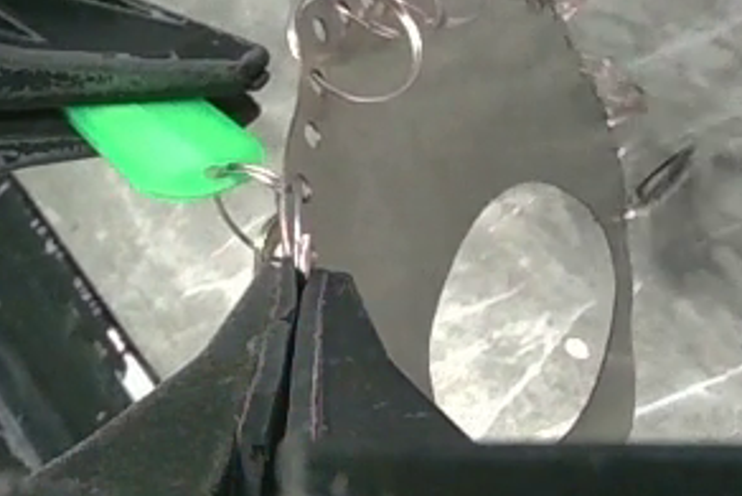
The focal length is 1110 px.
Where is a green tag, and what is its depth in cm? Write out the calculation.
Pixel: (171, 143)
Edges: (102, 155), (262, 145)
Size in pixels = sqrt((262 - 102)**2 + (155 - 145)**2) = 160 px
Physical size ~ 2.5 cm
Distance from the camera = focal length * physical size / size in pixels = 1110 * 2.5 / 160 = 17.3 cm
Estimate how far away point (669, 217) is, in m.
0.364
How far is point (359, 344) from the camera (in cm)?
11.0
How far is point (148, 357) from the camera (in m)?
0.447
